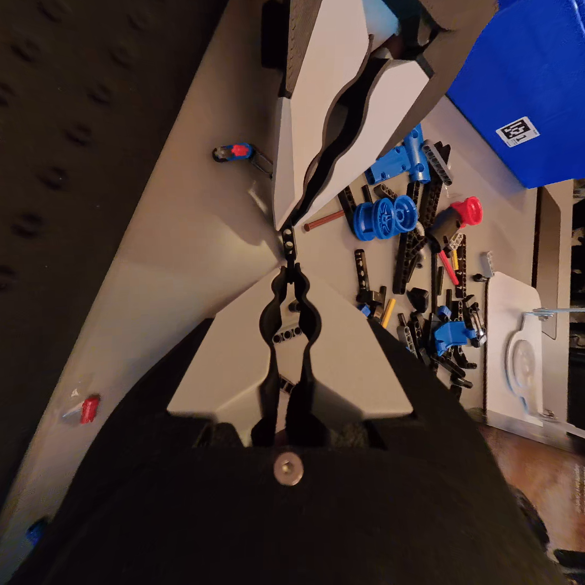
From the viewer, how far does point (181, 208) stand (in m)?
0.141

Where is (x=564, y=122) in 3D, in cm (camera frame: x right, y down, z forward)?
(30.5, -19.2, 28.6)

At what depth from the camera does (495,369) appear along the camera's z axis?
0.308 metres

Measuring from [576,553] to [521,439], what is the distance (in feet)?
0.218

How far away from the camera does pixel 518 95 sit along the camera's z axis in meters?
0.270

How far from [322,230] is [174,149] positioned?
108 mm

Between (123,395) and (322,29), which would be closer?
(322,29)

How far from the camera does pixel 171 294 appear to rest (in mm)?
137

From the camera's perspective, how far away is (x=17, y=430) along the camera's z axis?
9.6 centimetres

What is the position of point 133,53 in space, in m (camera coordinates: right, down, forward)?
(-0.074, -0.110, 0.117)

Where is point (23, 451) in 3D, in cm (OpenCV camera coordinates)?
(-10.9, 6.4, 10.1)

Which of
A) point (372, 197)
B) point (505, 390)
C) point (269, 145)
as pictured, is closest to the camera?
point (269, 145)

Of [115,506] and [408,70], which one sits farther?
[408,70]

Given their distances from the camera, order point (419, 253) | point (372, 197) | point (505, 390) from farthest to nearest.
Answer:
point (505, 390)
point (419, 253)
point (372, 197)

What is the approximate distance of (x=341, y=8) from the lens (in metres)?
0.098

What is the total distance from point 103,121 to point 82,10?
46mm

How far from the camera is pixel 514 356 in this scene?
1.052 feet

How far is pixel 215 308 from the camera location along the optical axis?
0.148 metres

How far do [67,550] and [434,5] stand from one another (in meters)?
0.194

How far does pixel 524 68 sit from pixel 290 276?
1.059 feet

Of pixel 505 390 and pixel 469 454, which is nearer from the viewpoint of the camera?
pixel 469 454

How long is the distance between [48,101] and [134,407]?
0.410 feet

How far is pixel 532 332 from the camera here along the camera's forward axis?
0.365 metres
